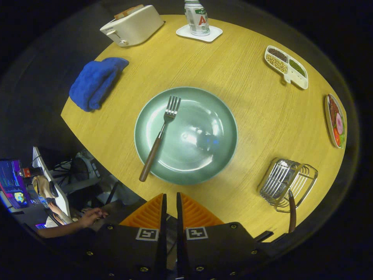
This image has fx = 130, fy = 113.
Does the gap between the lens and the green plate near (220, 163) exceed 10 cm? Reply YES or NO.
YES
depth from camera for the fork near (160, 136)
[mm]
250 mm or so.
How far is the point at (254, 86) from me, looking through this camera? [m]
About 0.244 m.
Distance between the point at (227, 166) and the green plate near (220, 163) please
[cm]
About 3.2 cm.
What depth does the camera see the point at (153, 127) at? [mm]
It's roughly 261 mm from the lens.
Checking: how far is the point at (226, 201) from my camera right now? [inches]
Maybe 9.5 in.
